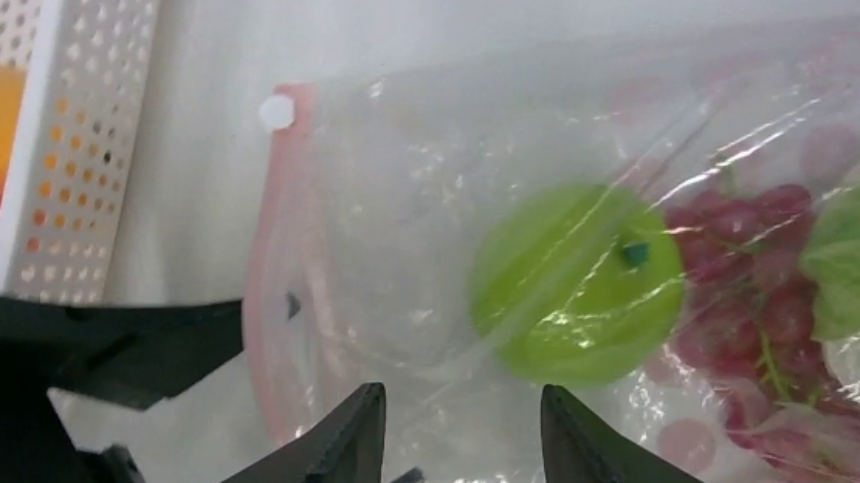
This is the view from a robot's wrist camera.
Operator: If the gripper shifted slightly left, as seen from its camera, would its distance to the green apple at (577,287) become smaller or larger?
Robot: larger
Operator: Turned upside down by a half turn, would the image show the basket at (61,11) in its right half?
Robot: yes
